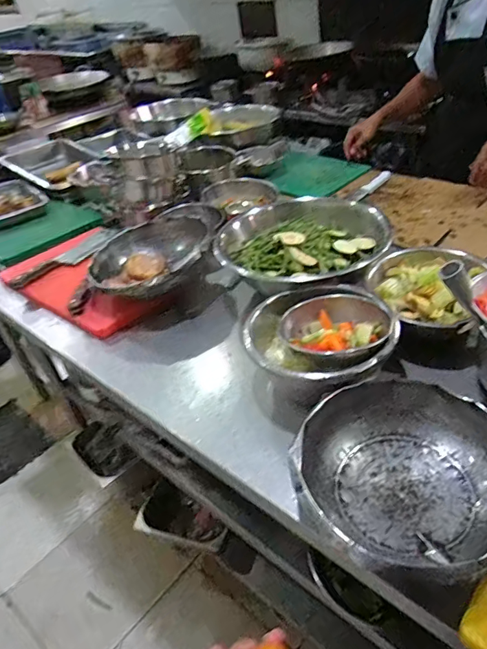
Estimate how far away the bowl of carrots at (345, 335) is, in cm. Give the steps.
Edges: (278, 323), (398, 323)
Real size ≈ 20.2 cm
Size in the image = 398 - 278 = 120 px
Focal length ≈ 470 px
Depth = focal length × real size / size in the image = 470 × 20.2 / 120 = 79.1 cm
